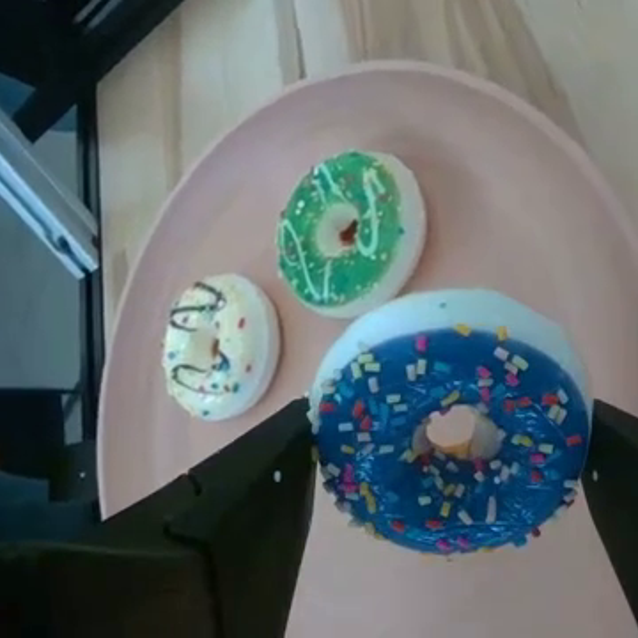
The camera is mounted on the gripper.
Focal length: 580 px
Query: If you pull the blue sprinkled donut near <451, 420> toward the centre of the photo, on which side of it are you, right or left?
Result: left
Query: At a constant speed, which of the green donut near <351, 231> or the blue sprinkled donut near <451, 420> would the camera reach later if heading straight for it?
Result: the green donut
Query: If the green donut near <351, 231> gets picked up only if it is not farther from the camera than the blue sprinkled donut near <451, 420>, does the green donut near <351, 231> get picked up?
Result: no
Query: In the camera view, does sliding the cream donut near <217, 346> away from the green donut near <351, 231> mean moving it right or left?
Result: left
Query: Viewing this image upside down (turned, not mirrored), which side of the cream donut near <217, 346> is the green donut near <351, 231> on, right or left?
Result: left
